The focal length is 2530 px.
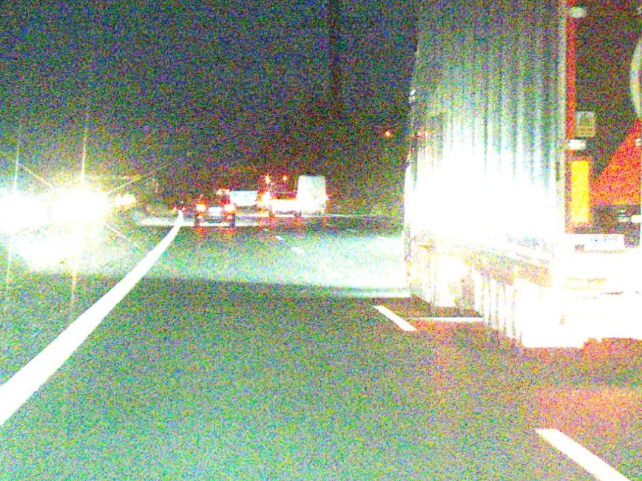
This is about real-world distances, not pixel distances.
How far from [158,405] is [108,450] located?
3453mm

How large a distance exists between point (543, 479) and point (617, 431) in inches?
124

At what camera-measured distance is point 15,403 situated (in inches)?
733

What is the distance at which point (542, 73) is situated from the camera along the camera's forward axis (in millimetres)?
22753

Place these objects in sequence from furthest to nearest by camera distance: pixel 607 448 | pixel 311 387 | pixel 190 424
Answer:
pixel 311 387 > pixel 190 424 > pixel 607 448

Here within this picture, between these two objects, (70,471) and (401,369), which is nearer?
(70,471)

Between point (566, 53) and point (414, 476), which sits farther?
point (566, 53)

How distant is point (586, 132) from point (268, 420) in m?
3.91

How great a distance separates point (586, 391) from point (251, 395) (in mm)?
2663

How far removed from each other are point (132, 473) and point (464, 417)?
4.37 m

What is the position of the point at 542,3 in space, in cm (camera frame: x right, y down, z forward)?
(199, -212, 2285)

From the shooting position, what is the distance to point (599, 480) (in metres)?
13.8

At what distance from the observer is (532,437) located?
16.3 meters

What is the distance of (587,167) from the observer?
766 inches

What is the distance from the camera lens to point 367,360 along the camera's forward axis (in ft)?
77.7

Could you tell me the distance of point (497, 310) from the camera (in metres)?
28.9

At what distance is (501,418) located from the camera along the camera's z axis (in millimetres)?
17720

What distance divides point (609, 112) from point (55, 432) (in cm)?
520

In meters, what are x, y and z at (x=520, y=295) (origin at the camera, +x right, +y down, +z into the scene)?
(1.96, 0.54, 25.09)

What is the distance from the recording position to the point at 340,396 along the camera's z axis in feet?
63.9

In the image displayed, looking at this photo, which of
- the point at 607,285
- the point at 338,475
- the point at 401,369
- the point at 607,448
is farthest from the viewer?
the point at 401,369

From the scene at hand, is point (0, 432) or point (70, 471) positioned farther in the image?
point (0, 432)

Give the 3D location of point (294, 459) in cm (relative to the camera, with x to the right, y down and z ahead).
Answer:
(-16, 127, 1480)
